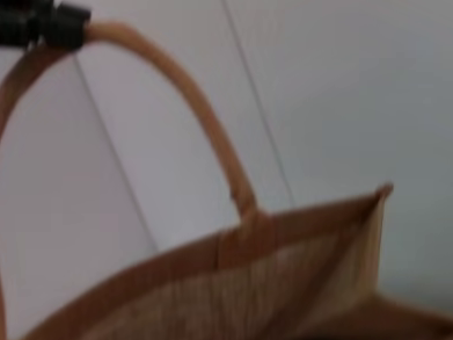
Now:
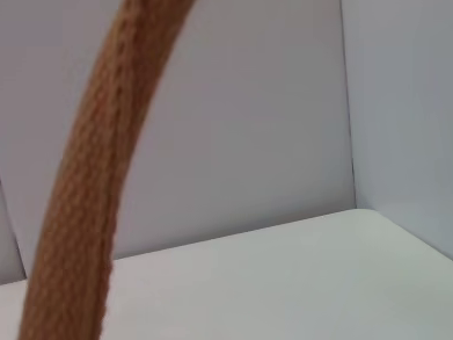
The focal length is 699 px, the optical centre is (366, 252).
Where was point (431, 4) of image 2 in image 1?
[165, 99]
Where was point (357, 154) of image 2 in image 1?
[150, 232]
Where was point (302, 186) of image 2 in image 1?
[110, 270]
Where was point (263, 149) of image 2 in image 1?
[66, 248]
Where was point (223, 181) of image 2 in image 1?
[38, 284]
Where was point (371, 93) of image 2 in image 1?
[145, 179]
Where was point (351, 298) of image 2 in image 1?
hidden
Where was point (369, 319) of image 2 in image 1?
hidden
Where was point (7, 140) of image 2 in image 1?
out of view
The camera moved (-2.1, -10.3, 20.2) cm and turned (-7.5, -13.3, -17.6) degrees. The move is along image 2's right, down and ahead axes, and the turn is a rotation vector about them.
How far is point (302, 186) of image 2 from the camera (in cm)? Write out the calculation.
Match in image 1: (110, 270)
Lens distortion: small
Corrected for the turn = (110, 270) rotated by (7.5, 13.3, 17.6) degrees = (298, 130)
Shift in y = 130 − 186 = -56 px
Pixels from centre = 130 − 252 = -122 px
Depth = (focal length × move down − pixels from centre × move ahead) ÷ shift = (699 × (-10.3) − (-122) × 20.2) ÷ (-56) = (-7199.7 − (-2464.4)) ÷ (-56) = -4735.3 ÷ (-56) = 84.6 cm
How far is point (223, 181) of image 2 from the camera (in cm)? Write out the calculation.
Match in image 1: (38, 284)
Lens distortion: small
Corrected for the turn = (38, 284) rotated by (7.5, 13.3, 17.6) degrees = (234, 124)
Shift in y = 124 − 181 = -57 px
Pixels from centre = 124 − 252 = -128 px
Depth = (focal length × move down − pixels from centre × move ahead) ÷ shift = (699 × (-10.3) − (-128) × 20.2) ÷ (-57) = (-7199.7 − (-2585.6)) ÷ (-57) = -4614.1 ÷ (-57) = 80.9 cm
